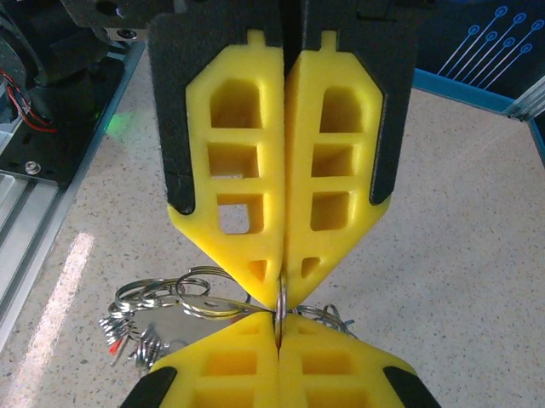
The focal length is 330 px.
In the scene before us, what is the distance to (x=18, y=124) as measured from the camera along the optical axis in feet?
1.21

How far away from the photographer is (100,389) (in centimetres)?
27.9

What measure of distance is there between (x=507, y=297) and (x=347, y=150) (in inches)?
18.88

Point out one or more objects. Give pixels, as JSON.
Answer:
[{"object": "keys", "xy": [119, 340]}]

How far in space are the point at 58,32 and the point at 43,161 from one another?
13.7cm

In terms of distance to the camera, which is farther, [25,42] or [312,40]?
[25,42]

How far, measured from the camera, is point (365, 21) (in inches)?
2.68

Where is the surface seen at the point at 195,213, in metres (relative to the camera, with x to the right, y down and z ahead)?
(-0.017, 0.001, 0.072)

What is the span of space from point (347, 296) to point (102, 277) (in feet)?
0.85

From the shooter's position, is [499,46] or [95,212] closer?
[95,212]

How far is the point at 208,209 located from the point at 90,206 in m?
0.33

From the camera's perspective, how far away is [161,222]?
1.186ft

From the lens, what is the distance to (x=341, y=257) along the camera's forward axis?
0.08 metres

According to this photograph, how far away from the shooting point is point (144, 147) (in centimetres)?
40.0

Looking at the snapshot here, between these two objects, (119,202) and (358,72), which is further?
(119,202)

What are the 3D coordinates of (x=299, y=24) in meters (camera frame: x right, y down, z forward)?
(0.005, -0.037, 0.067)

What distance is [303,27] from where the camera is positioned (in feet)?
0.22

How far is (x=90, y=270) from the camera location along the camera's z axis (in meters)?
0.32
